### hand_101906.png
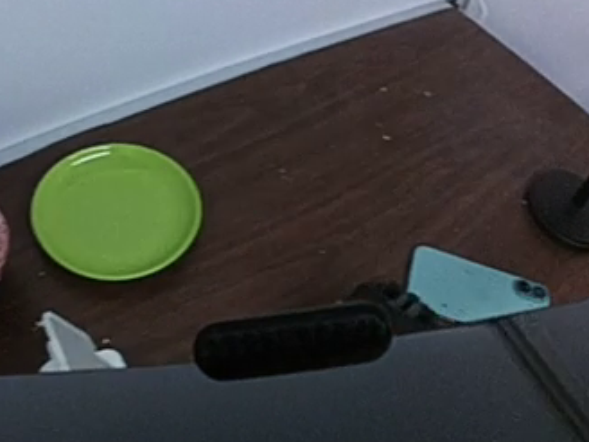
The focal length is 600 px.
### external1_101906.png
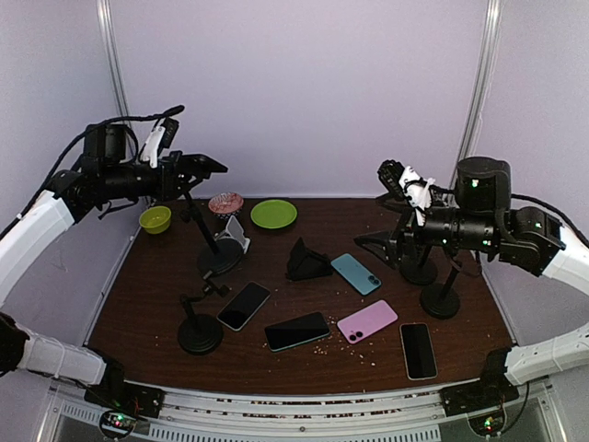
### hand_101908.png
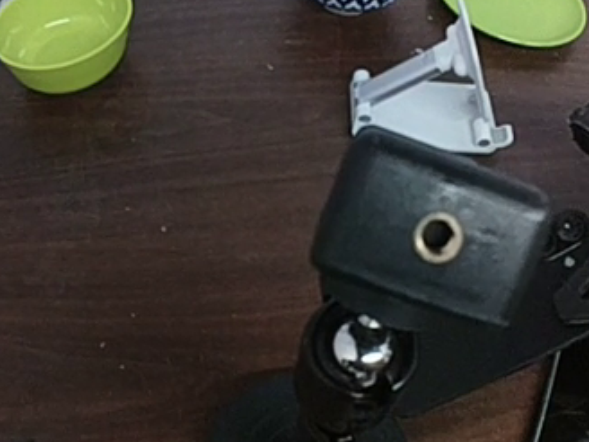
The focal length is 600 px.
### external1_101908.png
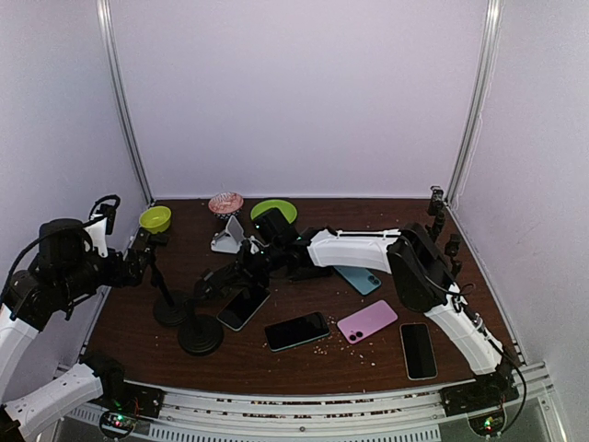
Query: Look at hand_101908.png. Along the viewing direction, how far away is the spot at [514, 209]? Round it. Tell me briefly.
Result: It's about 9 cm away.
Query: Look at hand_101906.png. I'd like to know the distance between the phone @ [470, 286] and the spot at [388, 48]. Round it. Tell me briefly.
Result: I'd say 37 cm.
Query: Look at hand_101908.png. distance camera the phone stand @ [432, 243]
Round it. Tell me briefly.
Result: Around 9 cm.
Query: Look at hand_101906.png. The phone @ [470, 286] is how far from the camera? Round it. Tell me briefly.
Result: 55 cm or so.
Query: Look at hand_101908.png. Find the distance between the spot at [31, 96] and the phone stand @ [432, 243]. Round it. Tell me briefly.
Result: 43 cm
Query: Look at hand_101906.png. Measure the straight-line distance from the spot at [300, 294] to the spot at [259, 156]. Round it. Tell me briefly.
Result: The distance is about 16 cm.
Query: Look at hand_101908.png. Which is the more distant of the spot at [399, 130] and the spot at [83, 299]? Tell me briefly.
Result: The spot at [399, 130] sits farther back.
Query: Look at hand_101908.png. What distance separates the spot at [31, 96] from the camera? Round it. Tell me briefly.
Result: Approximately 44 cm.
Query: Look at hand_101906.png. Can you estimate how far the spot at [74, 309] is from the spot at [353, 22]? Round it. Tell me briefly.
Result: Looks like 55 cm.
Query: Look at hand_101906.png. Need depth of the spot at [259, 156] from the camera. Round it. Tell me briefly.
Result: It's roughly 61 cm from the lens.
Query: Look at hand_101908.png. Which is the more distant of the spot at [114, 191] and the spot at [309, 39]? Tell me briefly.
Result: The farther one is the spot at [309, 39].
